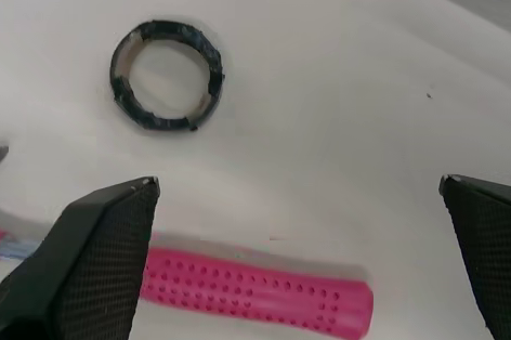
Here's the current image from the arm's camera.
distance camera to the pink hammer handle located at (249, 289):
0.162 metres
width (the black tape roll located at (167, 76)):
0.044 metres
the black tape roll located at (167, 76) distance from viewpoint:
0.170 metres
